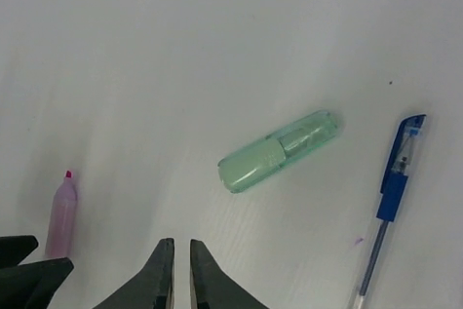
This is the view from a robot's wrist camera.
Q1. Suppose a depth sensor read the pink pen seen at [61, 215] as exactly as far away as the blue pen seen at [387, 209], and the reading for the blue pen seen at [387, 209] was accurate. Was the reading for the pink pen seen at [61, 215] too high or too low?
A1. too low

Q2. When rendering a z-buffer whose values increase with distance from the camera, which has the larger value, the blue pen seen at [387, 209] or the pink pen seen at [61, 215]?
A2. the pink pen

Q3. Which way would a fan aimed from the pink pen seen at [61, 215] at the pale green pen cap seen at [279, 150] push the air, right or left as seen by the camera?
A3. right

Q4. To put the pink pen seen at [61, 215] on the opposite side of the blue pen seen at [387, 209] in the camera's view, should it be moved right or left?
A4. right

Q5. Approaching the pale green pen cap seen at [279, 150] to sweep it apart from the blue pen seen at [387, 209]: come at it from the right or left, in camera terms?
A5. right

